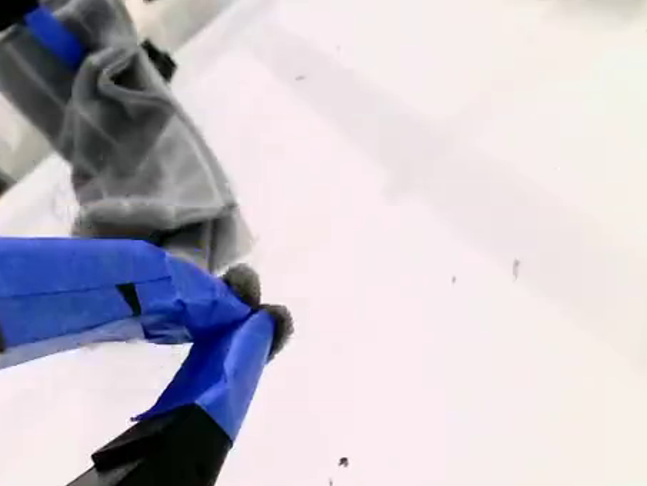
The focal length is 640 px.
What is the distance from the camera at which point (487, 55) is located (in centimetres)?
32.8

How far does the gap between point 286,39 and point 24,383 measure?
0.312 meters

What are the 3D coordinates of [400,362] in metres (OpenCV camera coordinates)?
(0.027, 0.041, 0.222)

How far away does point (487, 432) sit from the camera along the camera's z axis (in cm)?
18.8

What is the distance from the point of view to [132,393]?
0.291 m

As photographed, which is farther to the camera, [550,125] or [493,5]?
[493,5]

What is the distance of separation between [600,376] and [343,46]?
317 millimetres

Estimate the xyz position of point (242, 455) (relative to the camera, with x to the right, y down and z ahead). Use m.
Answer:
(-0.029, 0.076, 0.230)

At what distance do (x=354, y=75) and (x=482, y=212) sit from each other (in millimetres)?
181

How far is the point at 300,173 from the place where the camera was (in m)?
0.352

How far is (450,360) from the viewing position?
21.2 centimetres

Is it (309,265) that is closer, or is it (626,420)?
(626,420)

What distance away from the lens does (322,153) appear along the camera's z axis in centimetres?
35.5

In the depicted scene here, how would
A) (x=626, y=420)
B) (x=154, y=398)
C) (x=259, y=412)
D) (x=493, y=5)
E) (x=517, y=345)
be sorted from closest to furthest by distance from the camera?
1. (x=626, y=420)
2. (x=517, y=345)
3. (x=259, y=412)
4. (x=154, y=398)
5. (x=493, y=5)

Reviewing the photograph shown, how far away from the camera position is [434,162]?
0.290m

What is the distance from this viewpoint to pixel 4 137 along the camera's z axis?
2.157 metres

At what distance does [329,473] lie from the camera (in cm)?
20.7

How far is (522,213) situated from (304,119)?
191 mm

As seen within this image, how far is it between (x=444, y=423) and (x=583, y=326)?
0.166 feet

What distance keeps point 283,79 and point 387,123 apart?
0.144m

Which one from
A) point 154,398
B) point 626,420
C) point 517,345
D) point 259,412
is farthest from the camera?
point 154,398

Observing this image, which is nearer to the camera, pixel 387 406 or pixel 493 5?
pixel 387 406

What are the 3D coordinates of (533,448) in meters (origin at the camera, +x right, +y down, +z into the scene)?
(0.057, 0.056, 0.178)
